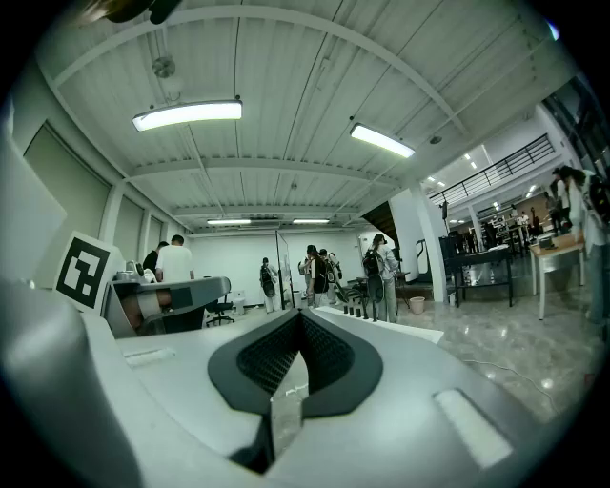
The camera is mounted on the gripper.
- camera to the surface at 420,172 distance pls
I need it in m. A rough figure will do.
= 2.4
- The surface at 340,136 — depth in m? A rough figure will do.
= 1.8
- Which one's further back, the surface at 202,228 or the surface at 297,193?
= surface at 202,228
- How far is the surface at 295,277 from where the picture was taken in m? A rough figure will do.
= 4.7
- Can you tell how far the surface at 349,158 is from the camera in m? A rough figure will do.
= 2.3
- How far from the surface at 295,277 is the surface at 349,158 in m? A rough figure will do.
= 3.8
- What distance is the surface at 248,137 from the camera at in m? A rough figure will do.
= 1.6
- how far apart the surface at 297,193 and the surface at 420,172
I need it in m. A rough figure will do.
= 2.8
